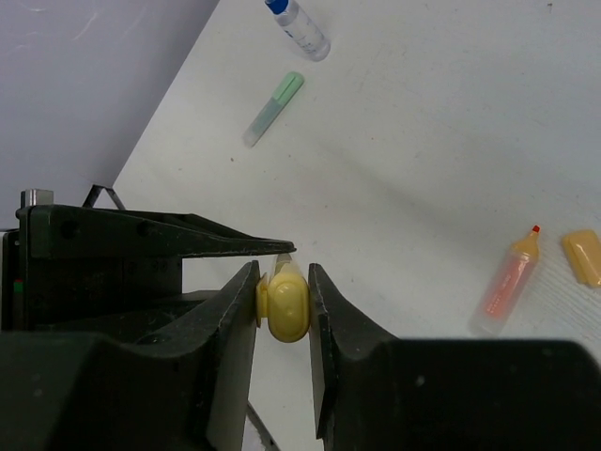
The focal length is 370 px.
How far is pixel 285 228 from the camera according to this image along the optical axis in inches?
18.45

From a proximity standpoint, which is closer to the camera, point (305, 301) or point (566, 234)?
point (305, 301)

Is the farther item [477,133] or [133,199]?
[133,199]

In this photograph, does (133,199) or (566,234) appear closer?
(566,234)

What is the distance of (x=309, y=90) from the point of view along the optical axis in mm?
490

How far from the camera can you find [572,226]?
0.30 meters

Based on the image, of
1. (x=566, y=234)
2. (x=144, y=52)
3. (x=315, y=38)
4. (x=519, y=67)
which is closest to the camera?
(x=566, y=234)

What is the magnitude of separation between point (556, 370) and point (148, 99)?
0.80m

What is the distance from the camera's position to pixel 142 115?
0.72 meters

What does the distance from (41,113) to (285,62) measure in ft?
1.41

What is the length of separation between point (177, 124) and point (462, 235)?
1.662 ft

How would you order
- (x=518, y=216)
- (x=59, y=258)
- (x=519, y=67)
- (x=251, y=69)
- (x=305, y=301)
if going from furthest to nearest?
(x=251, y=69) > (x=519, y=67) > (x=518, y=216) > (x=59, y=258) > (x=305, y=301)

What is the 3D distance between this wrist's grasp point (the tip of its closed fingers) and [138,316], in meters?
0.08

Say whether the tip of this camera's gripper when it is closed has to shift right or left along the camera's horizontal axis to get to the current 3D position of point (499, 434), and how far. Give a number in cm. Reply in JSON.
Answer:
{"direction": "right", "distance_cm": 2.3}

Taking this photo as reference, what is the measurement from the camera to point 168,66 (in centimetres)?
70.0

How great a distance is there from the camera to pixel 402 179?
39.4cm

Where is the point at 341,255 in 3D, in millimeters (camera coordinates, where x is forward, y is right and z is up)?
(417, 46, -27)

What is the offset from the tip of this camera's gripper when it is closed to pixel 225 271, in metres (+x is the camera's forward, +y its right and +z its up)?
(0.360, -0.097, -0.039)

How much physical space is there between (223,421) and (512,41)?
1.386 ft

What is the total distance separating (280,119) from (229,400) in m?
0.46

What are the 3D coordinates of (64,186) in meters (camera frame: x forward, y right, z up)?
(0.712, -0.462, 0.087)

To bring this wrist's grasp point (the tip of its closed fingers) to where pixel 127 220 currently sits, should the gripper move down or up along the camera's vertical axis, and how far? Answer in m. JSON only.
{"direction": "up", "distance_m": 0.022}

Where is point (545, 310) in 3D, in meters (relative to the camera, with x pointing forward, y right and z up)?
(0.303, 0.203, -0.066)

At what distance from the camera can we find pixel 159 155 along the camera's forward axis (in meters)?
0.65

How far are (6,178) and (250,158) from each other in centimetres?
46.2

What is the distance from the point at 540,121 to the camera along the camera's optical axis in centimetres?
33.0

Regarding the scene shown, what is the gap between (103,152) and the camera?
0.72 metres
